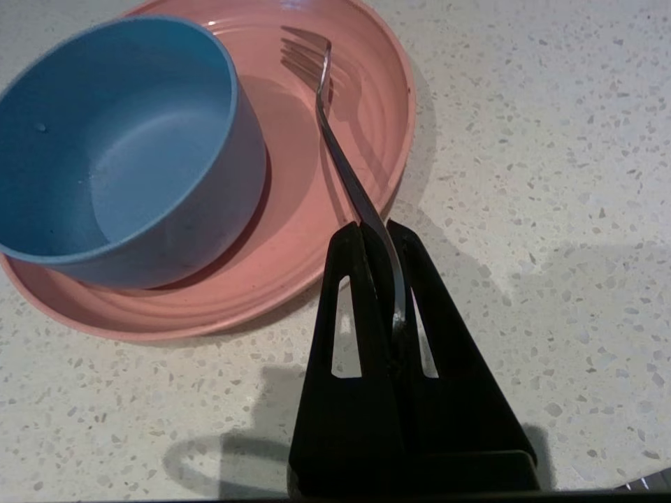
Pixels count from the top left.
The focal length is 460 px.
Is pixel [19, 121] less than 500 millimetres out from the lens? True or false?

true

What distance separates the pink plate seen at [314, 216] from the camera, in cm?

20.6 centimetres

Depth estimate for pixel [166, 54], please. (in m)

0.212 metres

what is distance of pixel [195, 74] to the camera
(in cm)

21.8 centimetres

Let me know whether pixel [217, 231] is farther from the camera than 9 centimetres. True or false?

true

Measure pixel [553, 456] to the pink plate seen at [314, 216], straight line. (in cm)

13.2 centimetres

